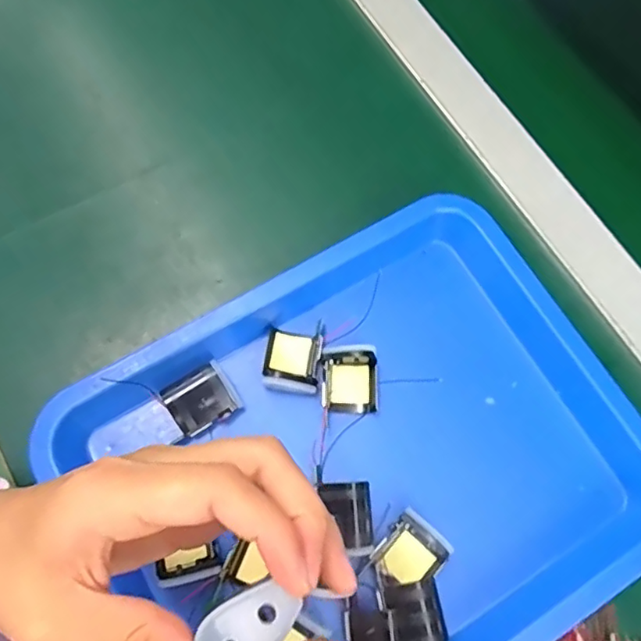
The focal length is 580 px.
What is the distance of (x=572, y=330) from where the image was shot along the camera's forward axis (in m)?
0.405

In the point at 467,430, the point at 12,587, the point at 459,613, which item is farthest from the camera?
the point at 467,430

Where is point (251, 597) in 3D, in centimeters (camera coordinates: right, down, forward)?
(-2.1, 8.5, 18.0)

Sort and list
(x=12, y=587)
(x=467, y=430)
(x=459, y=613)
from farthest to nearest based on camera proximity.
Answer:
1. (x=467, y=430)
2. (x=459, y=613)
3. (x=12, y=587)

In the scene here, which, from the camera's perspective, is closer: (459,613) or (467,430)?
(459,613)

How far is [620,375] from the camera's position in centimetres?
39.7

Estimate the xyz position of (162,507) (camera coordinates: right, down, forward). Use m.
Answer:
(-0.048, 0.056, 0.177)

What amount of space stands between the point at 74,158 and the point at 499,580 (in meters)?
0.415

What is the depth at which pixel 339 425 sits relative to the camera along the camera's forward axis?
381 mm

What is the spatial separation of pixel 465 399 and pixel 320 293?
0.398 ft

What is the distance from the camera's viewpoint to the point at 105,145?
447 mm

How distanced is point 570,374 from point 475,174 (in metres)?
0.168

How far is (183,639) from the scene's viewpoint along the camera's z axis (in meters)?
0.180

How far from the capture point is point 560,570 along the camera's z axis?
357 millimetres

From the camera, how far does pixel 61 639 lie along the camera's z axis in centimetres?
18.0

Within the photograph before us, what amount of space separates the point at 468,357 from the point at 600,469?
10.9 centimetres

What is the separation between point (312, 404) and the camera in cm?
38.6

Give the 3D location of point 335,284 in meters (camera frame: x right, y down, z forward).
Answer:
(0.010, -0.025, 0.399)

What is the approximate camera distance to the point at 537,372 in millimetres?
398

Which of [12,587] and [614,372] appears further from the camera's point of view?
[614,372]

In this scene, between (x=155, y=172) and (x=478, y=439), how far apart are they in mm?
303

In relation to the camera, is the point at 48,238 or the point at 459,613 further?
the point at 48,238

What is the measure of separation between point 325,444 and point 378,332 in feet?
0.265
